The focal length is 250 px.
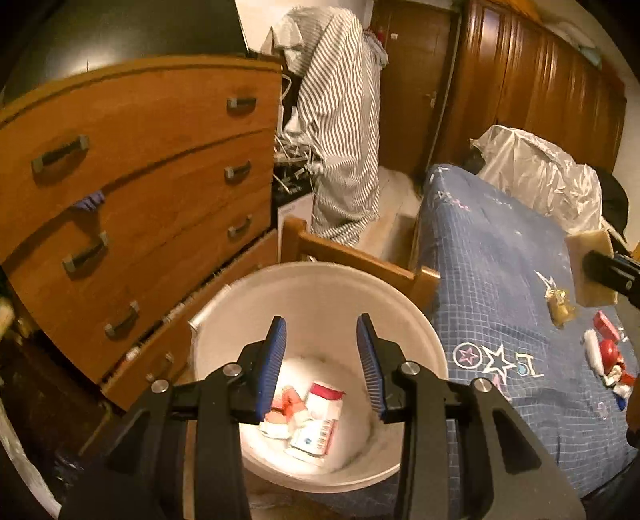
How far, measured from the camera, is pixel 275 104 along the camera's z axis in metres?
0.574

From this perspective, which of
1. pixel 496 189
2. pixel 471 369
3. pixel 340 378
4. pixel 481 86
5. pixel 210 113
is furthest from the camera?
pixel 481 86

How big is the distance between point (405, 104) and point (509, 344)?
2.514 m

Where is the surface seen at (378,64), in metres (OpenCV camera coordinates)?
(0.501, -1.791, 1.577)

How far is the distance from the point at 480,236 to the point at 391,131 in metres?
2.173

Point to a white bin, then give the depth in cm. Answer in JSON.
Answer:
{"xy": [320, 288], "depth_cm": 30.3}

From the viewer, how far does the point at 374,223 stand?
1485 mm

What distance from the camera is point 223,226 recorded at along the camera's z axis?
2.045 ft

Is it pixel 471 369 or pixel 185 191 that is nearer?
pixel 471 369

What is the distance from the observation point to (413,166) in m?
2.359

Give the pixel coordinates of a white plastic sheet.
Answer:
[540,172]

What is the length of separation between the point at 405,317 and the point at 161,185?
1.541 feet

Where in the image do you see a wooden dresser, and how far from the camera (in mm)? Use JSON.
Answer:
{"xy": [140, 192], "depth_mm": 341}

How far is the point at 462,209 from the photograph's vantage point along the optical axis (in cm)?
61.6

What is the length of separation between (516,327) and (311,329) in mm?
335

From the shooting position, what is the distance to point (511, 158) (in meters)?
1.092

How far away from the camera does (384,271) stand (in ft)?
1.083

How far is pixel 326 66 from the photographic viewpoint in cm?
88.3

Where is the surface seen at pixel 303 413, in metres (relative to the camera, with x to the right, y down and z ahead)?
(-0.026, 0.200, 0.296)

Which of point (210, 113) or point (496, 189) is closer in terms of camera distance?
point (210, 113)
